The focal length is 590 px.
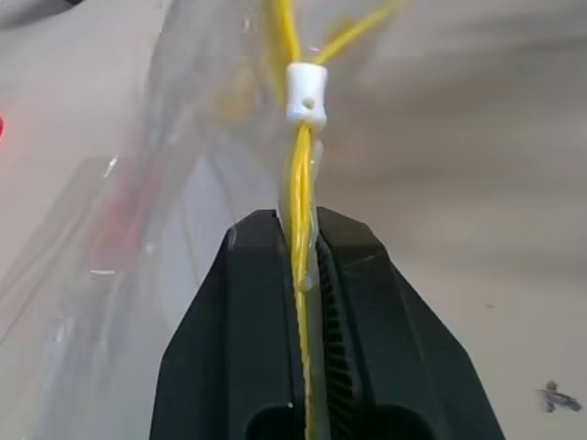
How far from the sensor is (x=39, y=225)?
27.8 cm

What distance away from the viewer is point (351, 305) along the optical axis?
71mm

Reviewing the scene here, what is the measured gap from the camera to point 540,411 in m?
0.14

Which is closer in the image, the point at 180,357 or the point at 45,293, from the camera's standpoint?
the point at 180,357

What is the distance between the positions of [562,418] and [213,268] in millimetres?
95

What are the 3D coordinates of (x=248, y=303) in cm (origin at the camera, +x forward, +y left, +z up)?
(7.1, 0.5, -1.0)

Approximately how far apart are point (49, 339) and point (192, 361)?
0.17m

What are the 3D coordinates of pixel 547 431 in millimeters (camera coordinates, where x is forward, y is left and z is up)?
(135, -54, -45)

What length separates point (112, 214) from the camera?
0.26m

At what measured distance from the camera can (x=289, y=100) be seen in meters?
0.10

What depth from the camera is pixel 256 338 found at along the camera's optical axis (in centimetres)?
6.7

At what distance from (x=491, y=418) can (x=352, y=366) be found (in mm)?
15

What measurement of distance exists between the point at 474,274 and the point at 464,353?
0.10 metres

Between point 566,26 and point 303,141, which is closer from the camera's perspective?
point 303,141

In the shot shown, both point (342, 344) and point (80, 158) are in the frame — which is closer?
point (342, 344)

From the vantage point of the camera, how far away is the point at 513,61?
219mm

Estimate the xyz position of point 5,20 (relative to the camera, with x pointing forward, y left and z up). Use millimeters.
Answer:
(559, 294, 203)

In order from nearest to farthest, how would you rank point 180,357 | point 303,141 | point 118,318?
point 180,357 < point 303,141 < point 118,318

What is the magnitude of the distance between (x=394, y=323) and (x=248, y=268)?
0.02m

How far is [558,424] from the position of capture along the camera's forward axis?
0.14m

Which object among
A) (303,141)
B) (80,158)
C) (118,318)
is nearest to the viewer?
(303,141)

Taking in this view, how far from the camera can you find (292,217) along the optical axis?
86mm
